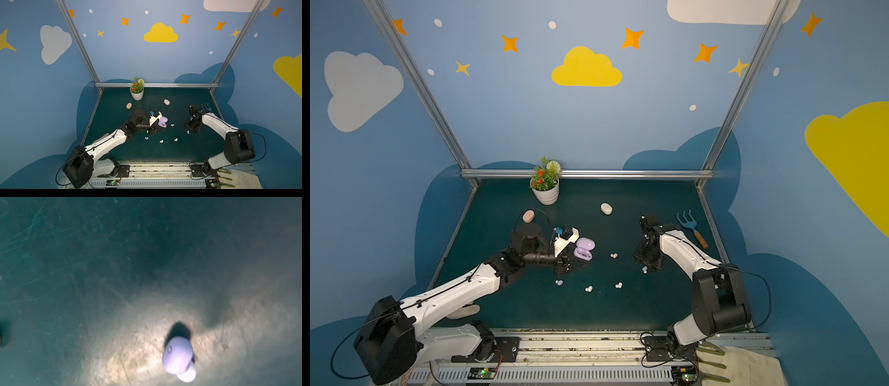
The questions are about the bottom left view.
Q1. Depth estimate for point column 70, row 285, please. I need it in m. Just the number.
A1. 0.128

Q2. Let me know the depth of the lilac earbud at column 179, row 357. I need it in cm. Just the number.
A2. 11.6

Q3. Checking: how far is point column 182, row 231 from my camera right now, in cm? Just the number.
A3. 11.2

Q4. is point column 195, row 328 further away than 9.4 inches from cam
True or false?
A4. false

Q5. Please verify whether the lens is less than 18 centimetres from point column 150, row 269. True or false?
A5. true

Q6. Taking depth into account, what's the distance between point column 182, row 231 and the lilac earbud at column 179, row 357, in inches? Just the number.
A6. 2.4

